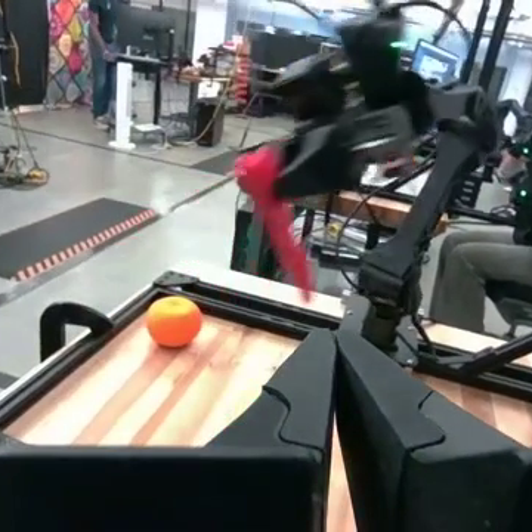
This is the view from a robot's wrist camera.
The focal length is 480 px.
distance from camera to the orange?
a) 662 mm
b) 414 mm

a

The orange: how wide?
a) 52 mm
b) 36 mm
c) 24 mm
d) 75 mm

d

